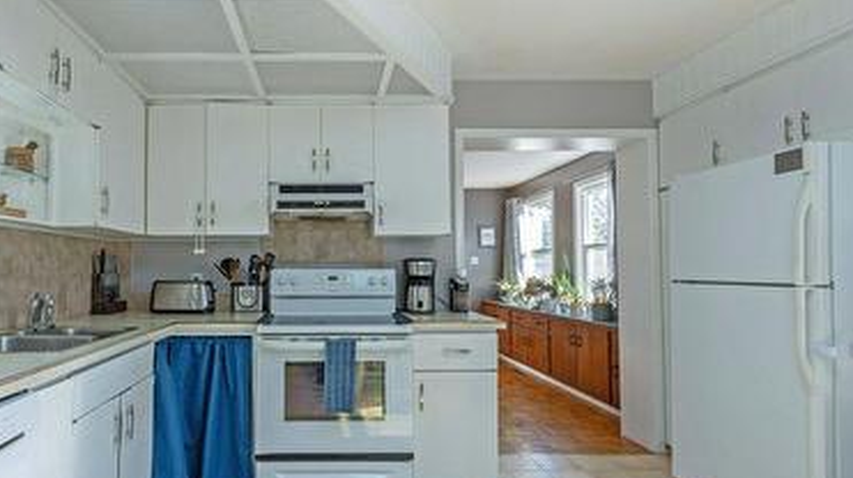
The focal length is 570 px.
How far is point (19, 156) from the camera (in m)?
2.158
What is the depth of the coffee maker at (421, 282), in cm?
333.2
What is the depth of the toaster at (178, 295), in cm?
322.9
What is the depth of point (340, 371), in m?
2.631
